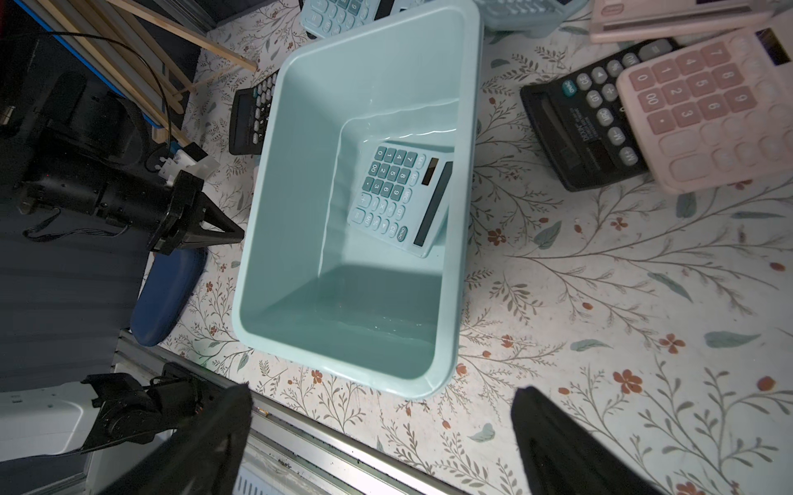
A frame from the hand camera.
Compared with the fingertips, the pink calculator at (708, 97) sits off to the side by 271 millimetres to the right.
Compared with the fingertips, the blue calculator at (400, 201) sits off to the side by 18 millimetres to the right.
Compared with the fingertips, the black calculator at (574, 107) sits off to the side by 191 millimetres to the right.
Looking down the gripper's axis, the fingertips are behind the pink calculator at (708, 97) by 200 millimetres.
Along the tool axis, the blue calculator at (400, 201) sits beyond the tool tip by 272 millimetres.
To be level with the black calculator at (574, 107), the gripper must still advance 250 millimetres.
